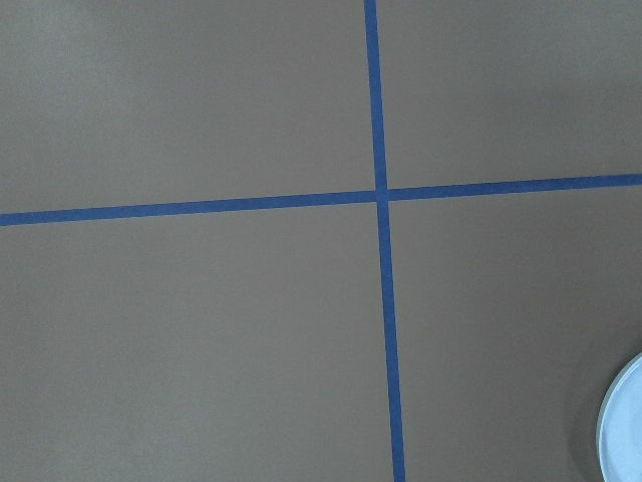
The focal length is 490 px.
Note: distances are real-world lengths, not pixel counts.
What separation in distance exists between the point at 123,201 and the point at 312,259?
0.162 meters

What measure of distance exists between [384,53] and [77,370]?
36.3 cm

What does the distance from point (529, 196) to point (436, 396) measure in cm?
18.2

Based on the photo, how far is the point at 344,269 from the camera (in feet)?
1.334

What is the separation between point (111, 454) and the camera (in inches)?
15.95

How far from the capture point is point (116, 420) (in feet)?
1.329

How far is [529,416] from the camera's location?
1.330ft

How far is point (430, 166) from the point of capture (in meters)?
0.404

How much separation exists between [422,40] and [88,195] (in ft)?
0.995

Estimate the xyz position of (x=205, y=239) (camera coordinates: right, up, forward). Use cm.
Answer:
(-13.2, 0.1, 40.6)

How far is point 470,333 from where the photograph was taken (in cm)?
40.6

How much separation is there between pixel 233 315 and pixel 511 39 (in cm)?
32.4

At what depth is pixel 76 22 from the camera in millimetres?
401

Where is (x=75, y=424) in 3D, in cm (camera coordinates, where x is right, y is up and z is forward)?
(-23.8, -15.1, 40.1)

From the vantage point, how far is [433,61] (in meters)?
0.404

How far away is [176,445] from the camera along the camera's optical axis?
405 mm

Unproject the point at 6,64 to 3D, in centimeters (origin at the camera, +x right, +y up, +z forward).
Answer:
(-29.7, 14.6, 40.2)

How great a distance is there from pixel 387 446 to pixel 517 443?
107 millimetres
